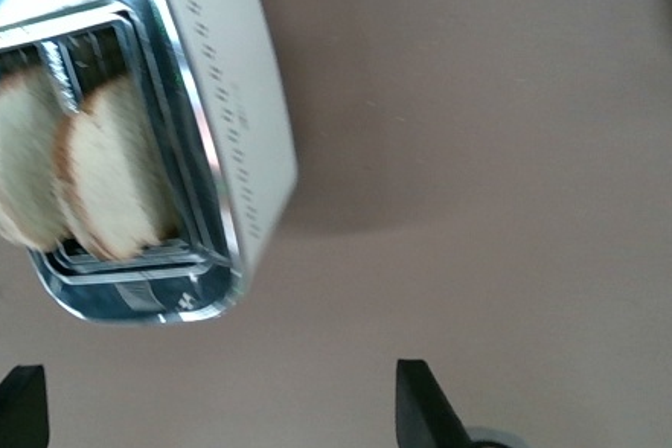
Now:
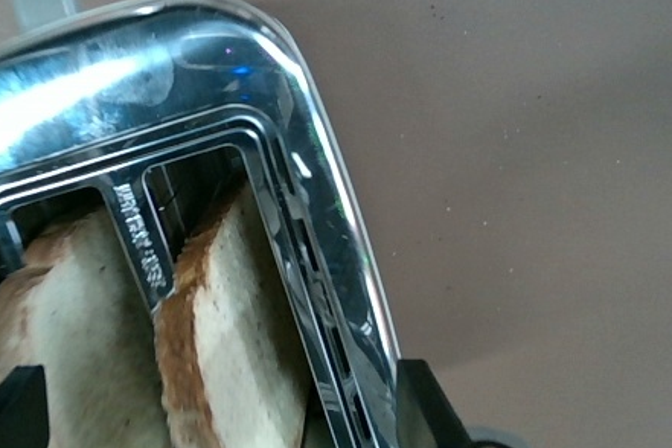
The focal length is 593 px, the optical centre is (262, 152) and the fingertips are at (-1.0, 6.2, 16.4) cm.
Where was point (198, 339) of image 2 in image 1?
[75, 141]
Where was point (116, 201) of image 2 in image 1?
[47, 56]
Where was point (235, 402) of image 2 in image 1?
[106, 188]
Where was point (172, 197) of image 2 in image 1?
[100, 59]
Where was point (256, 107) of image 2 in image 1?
[126, 3]
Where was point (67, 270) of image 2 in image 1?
[19, 95]
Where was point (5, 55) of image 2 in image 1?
out of view
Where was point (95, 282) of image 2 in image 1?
[41, 106]
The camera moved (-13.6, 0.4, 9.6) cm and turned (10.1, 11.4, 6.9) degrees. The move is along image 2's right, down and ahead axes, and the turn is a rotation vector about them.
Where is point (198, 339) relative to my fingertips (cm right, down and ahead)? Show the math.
In image 1: (75, 141)
Lens distortion: small
Without the rotation = (75, 141) rotated by (-10.1, -11.4, -6.9) degrees = (-63, 283)
Parallax in x = -63 − 198 = -261 px
Pixels from centre = -63 − 262 = -325 px
Depth = (focal length × move right − pixels from centre × move ahead) / parallax = (593 × (-13.6) − (-325) × 9.6) / (-261) = (-8064.8 − (-3120)) / (-261) = -4944.8 / (-261) = 18.9 cm
Right of the camera = (x − centre x) × depth / focal length = (198 − 262) × 18.9 / 593 = -2.0 cm
Down from the camera = (y − centre y) × depth / focal length = (339 − 152) × 18.9 / 593 = 6.0 cm
From the fingertips = (right, down, depth) − fingertips = (-2.0, 6.0, 18.9) − (-1.0, 6.2, 16.4) = (-1.0, -0.2, 2.5) cm
Is that point where the fingertips would close? no
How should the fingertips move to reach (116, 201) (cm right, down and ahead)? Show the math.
In image 1: (47, 56)
Lens distortion: small
Without the rotation = (47, 56) rotated by (-10.1, -11.4, -6.9) degrees = (-101, 194)
Parallax in x = -101 − 116 = -217 px
Pixels from centre = -101 − 262 = -363 px
Depth = (focal length × move right − pixels from centre × move ahead) / parallax = (593 × (-13.6) − (-363) × 9.6) / (-217) = (-8064.8 − (-3484.8)) / (-217) = -4580 / (-217) = 21.1 cm
Right of the camera = (x − centre x) × depth / focal length = (116 − 262) × 21.1 / 593 = -5.2 cm
Down from the camera = (y − centre y) × depth / focal length = (201 − 152) × 21.1 / 593 = 1.7 cm
From the fingertips = (right, down, depth) − fingertips = (-5.2, 1.7, 21.1) − (-1.0, 6.2, 16.4) = (-4.2, -4.5, 4.7) cm
Is that point where the fingertips would close? no
